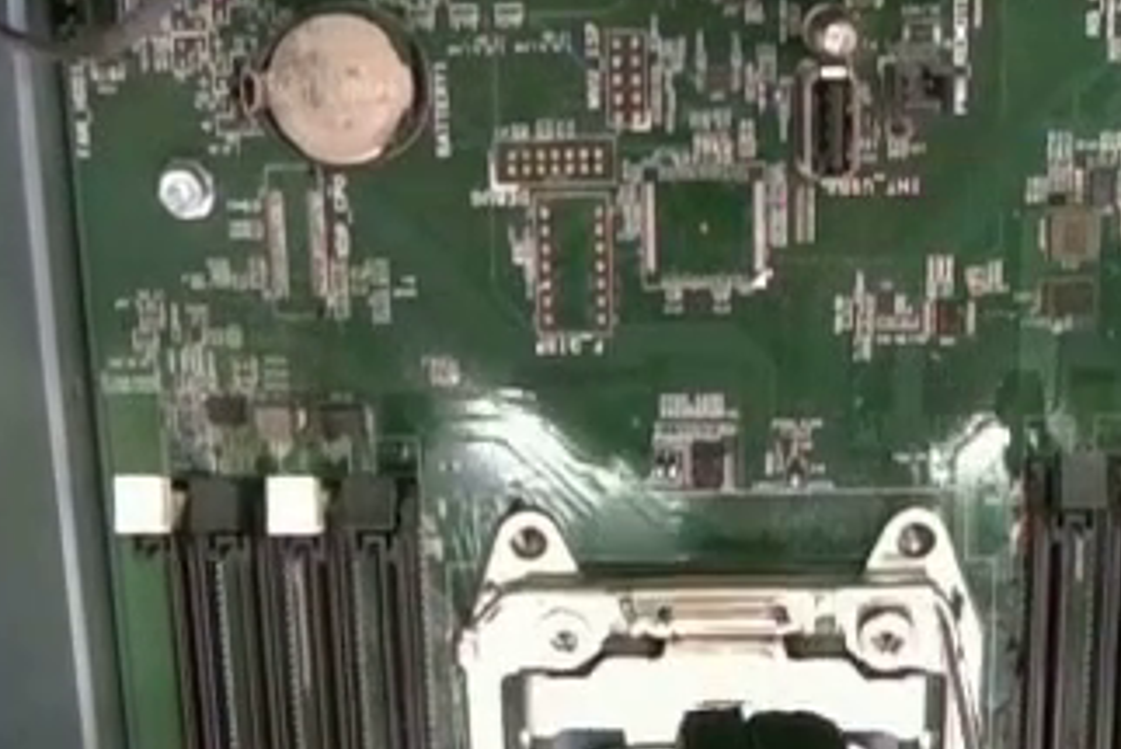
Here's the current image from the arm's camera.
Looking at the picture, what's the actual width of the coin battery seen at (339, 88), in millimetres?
Approx. 20mm
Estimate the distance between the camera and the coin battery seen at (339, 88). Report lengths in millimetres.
Approx. 184mm
